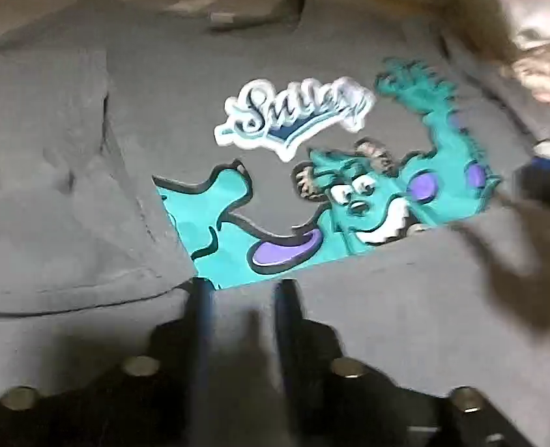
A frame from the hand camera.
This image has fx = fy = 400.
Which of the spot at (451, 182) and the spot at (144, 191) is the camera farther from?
Of the spot at (451, 182) and the spot at (144, 191), the camera is farther from the spot at (451, 182).
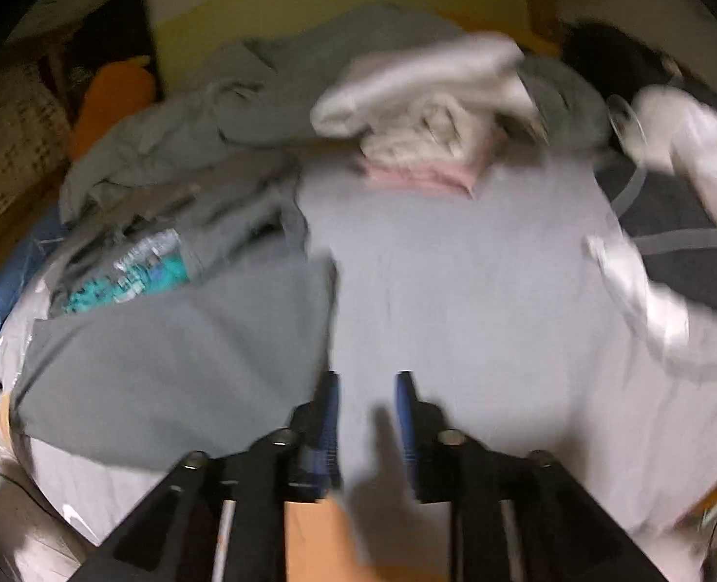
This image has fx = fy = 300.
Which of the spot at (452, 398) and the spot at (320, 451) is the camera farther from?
Of the spot at (452, 398) and the spot at (320, 451), the camera is farther from the spot at (452, 398).
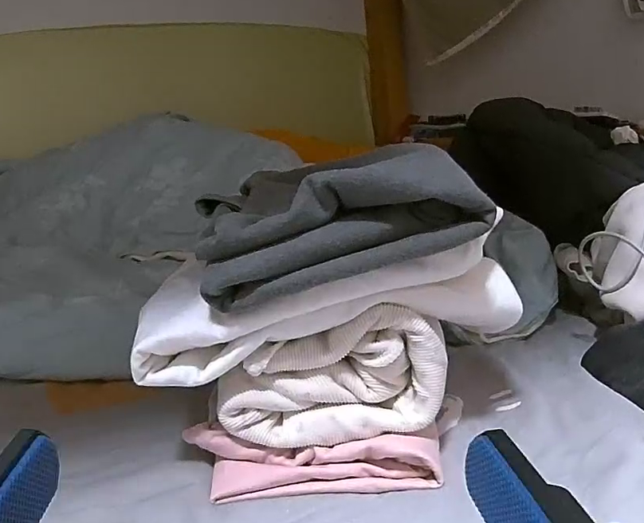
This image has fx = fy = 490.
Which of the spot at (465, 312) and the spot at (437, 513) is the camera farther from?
Of the spot at (465, 312) and the spot at (437, 513), the camera is farther from the spot at (465, 312).
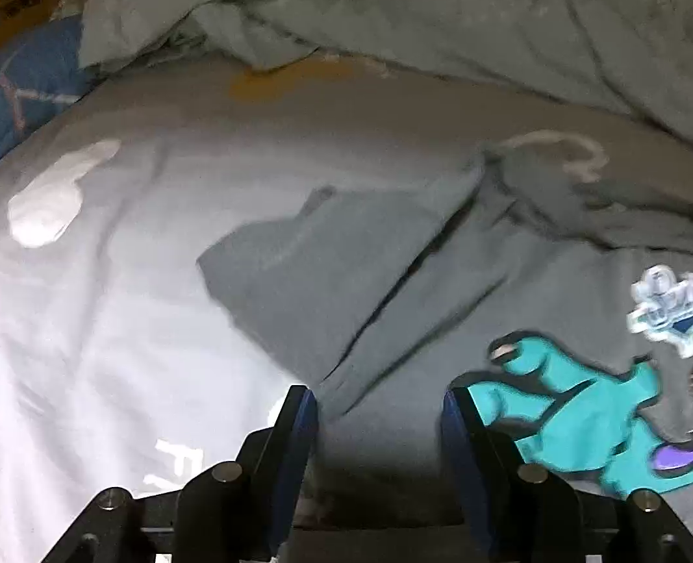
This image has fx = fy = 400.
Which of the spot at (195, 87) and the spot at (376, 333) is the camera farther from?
Of the spot at (195, 87) and the spot at (376, 333), the camera is farther from the spot at (195, 87).
